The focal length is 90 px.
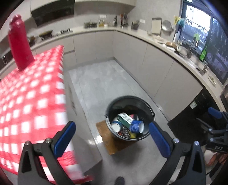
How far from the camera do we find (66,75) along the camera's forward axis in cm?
40.5

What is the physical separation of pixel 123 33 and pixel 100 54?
69.2 cm

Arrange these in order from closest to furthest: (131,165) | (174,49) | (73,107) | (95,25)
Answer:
1. (73,107)
2. (131,165)
3. (174,49)
4. (95,25)

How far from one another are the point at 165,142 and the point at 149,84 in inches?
51.36

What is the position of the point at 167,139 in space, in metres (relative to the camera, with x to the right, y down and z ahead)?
(0.057, 0.043, 0.066)

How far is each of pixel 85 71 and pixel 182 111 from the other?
183.2 centimetres

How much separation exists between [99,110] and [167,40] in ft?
5.474

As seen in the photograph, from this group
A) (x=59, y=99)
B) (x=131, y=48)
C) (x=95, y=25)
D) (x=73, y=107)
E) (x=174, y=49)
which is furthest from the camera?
(x=95, y=25)

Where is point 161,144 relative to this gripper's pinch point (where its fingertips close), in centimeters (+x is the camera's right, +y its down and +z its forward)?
(5.3, 1.6, -6.0)

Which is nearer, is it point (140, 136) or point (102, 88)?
point (140, 136)

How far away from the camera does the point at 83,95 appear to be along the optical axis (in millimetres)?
1301

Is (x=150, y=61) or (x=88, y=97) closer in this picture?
(x=150, y=61)

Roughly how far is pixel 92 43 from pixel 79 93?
1043mm

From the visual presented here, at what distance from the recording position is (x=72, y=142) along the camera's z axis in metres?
0.136

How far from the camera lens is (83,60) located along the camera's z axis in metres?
1.702

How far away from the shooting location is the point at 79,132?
0.302m

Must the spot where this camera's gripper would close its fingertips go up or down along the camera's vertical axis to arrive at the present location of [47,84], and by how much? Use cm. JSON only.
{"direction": "up", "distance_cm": 7.5}

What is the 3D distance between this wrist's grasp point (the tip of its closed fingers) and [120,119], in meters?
0.392

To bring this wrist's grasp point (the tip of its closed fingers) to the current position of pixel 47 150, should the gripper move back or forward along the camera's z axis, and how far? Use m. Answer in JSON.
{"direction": "back", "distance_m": 0.081}

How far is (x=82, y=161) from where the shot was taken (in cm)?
13.6

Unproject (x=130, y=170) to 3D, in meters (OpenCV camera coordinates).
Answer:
(0.207, 0.822, 0.691)

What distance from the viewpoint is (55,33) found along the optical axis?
1.276m

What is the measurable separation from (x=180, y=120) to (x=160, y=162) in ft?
1.964

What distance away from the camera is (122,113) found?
53.5cm

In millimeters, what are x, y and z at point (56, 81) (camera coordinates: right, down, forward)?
(-172, -48, 229)

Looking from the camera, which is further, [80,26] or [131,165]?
[80,26]

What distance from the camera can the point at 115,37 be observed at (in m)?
1.531
